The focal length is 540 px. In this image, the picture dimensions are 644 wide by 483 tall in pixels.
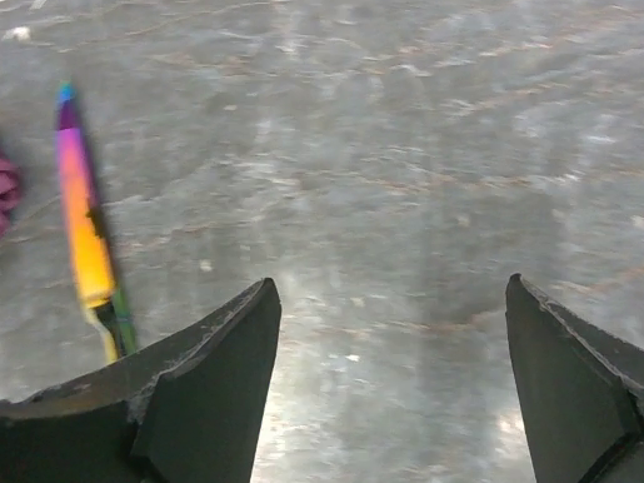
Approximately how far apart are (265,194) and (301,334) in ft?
0.215

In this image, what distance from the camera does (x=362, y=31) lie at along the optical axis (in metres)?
0.247

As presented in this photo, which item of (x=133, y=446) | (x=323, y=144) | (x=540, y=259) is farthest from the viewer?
(x=323, y=144)

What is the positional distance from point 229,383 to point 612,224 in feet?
0.576

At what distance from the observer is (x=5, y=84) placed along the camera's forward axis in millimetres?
296

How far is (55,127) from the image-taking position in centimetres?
28.5

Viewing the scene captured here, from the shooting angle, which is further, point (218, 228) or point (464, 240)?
point (218, 228)

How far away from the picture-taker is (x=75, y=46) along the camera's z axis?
0.941 feet

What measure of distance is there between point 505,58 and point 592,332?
0.545 ft

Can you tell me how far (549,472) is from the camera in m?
0.105

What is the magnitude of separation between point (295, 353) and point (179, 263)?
6.9 cm

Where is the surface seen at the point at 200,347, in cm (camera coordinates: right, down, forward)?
(-2.1, 1.9, 10.1)

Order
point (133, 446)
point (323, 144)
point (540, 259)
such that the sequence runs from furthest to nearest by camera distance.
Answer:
1. point (323, 144)
2. point (540, 259)
3. point (133, 446)

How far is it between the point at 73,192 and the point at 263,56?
0.111 m

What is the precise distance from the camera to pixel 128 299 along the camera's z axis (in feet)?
0.873

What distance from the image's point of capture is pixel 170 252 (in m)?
0.263

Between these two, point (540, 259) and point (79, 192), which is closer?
point (540, 259)

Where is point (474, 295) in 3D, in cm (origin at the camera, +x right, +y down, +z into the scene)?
(6.5, 2.3, 22.4)

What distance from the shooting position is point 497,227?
0.733ft

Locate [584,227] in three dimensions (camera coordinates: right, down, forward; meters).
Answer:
(0.110, -0.006, 0.214)

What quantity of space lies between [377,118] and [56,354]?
0.611 ft

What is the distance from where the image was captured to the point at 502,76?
0.228 meters

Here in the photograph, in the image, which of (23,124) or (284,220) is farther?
(23,124)
